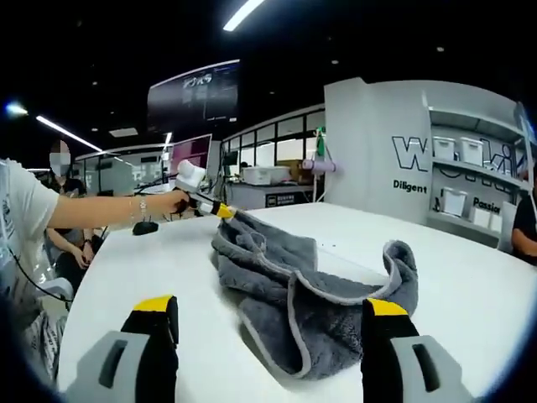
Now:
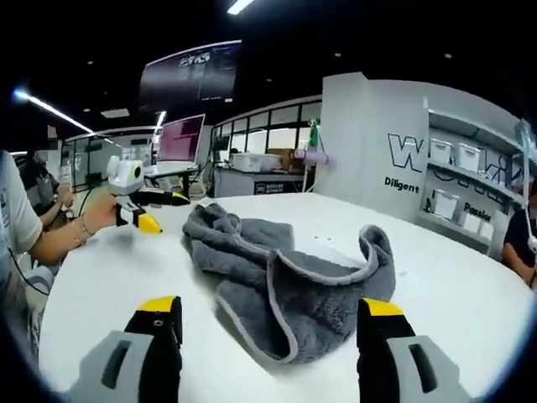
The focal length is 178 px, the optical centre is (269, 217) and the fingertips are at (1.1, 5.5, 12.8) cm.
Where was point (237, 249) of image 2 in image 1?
[261, 268]
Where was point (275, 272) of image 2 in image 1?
[295, 292]
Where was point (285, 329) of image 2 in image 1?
[301, 346]
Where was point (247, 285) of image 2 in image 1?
[269, 303]
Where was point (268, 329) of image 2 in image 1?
[285, 346]
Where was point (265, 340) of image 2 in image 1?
[282, 356]
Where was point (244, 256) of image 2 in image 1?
[267, 275]
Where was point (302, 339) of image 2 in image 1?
[316, 356]
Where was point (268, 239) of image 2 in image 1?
[290, 256]
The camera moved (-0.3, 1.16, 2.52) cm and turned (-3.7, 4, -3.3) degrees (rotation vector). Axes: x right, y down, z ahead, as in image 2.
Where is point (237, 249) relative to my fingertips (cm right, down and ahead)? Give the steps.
Match in image 1: (261, 268)
Lens distortion: small
Without the rotation = (261, 268) rotated by (3.7, -4, 3.3) degrees = (246, 255)
Parallax in x = 246 − 237 = 9 px, too small to triangulate
Depth ≈ 23.0 cm
Right of the camera ≈ -4.3 cm
Down from the camera ≈ 4.3 cm
From the fingertips = (right, down, depth) − fingertips = (-4.3, 4.3, 23.0) − (1.1, 5.5, 12.8) = (-5.4, -1.2, 10.2) cm
Between the fingers? no
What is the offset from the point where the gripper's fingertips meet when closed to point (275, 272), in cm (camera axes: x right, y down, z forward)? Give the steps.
Match in image 1: (295, 292)
Lens distortion: small
Without the rotation = (295, 292) rotated by (3.7, -4, 3.3) degrees = (278, 279)
Parallax in y = 279 − 272 = 7 px, too small to triangulate
Depth ≈ 18.7 cm
Right of the camera ≈ 0.6 cm
Down from the camera ≈ 6.0 cm
From the fingertips = (right, down, depth) − fingertips = (0.6, 6.0, 18.7) − (1.1, 5.5, 12.8) = (-0.5, 0.5, 5.9) cm
Between the fingers? no
